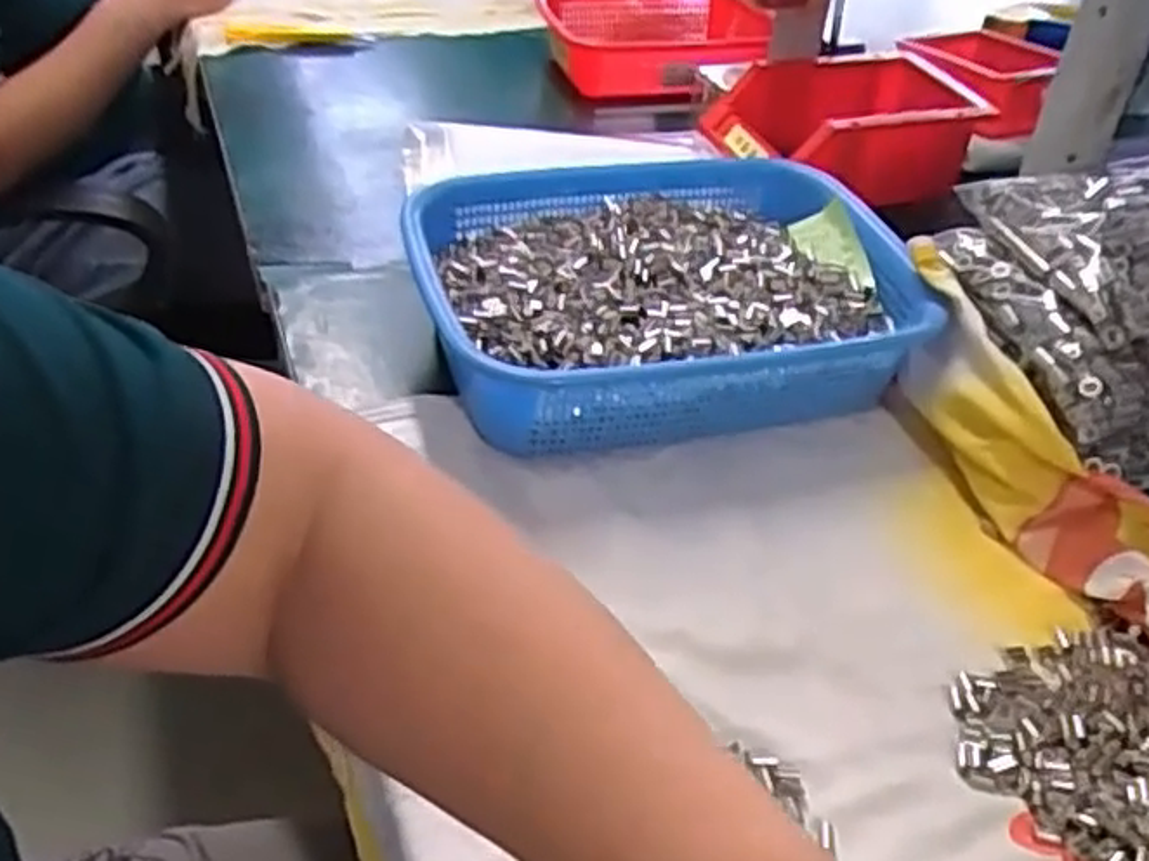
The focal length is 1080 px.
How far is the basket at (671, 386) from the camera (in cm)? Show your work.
Endpoints: (435, 335), (931, 291)
Physical size ≈ 29.7 cm
Apparent size = sqrt((931 - 435)^2 + (335 - 291)^2) = 498 px
Depth = focal length * physical size / apparent size = 1080 * 29.7 / 498 = 64.4 cm
